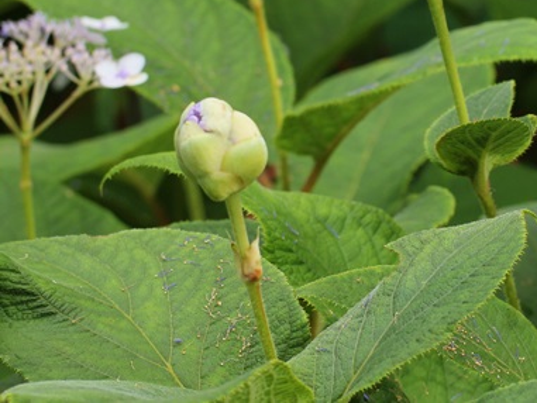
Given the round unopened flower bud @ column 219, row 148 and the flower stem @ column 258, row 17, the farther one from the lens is the flower stem.
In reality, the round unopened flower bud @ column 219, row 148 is 2.8 cm wide.
